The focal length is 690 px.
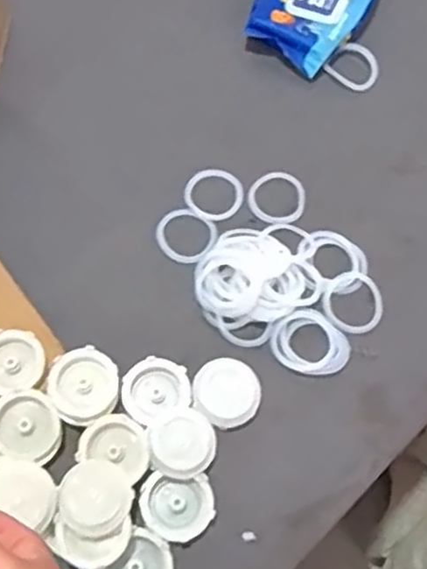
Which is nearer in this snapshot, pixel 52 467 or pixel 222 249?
pixel 52 467

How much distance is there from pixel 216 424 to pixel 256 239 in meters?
0.182

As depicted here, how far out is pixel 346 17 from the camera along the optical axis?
764 millimetres

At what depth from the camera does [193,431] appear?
1.954 ft

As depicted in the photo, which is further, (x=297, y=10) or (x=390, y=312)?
(x=297, y=10)

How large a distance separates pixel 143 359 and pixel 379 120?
0.364m

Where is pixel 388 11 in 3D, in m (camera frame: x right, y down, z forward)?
(0.198, -0.313, 0.809)

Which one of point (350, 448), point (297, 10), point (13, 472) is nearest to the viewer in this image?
point (13, 472)

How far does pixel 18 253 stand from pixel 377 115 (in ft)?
1.327

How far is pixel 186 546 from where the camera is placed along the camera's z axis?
568 mm

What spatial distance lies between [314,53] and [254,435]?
1.352ft

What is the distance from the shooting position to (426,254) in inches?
27.34

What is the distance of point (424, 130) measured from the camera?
744 mm

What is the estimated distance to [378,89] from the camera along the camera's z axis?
765mm

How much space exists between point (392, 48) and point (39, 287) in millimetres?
470

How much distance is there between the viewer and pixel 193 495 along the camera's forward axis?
22.80 inches

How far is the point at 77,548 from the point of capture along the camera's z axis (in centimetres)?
54.5

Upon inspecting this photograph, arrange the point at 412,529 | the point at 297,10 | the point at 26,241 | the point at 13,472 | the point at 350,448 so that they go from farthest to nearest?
the point at 412,529 → the point at 297,10 → the point at 26,241 → the point at 350,448 → the point at 13,472

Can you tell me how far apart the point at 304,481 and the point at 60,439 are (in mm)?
210

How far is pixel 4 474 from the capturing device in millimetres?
543

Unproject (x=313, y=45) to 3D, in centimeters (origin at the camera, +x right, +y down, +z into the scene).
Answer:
(10.6, -25.8, 75.2)

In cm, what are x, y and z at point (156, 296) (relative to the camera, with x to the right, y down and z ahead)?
(-5.5, 1.1, 65.1)
